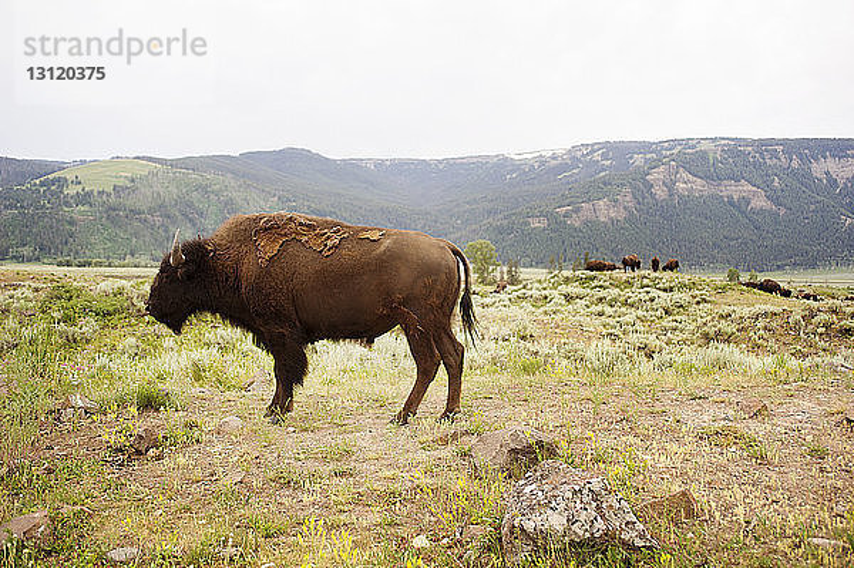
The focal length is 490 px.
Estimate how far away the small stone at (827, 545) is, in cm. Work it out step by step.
Opposite edges: (807, 541), (853, 549)
True span ≈ 28.4 cm
Span in the image = sqrt((853 - 807)^2 + (549 - 541)^2) = 47 px
Depth = focal length * true span / span in the image = 490 * 28.4 / 47 = 296.1 cm
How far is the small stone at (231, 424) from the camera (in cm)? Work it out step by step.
Opposite edges: (216, 427), (242, 425)
True span ≈ 34.9 cm
Span in the image = sqrt((242 - 216)^2 + (427 - 425)^2) = 26 px
Depth = focal length * true span / span in the image = 490 * 34.9 / 26 = 657.7 cm
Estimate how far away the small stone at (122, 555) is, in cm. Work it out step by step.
Opposite edges: (105, 556), (139, 553)
True span ≈ 24.8 cm
Span in the image = sqrt((139 - 105)^2 + (556 - 553)^2) = 34 px
Depth = focal length * true span / span in the image = 490 * 24.8 / 34 = 357.4 cm
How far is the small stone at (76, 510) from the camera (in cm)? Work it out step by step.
Opposite edges: (58, 509), (93, 511)
True span ≈ 29.3 cm
Span in the image = sqrt((93 - 58)^2 + (511 - 509)^2) = 35 px
Depth = focal length * true span / span in the image = 490 * 29.3 / 35 = 410.2 cm
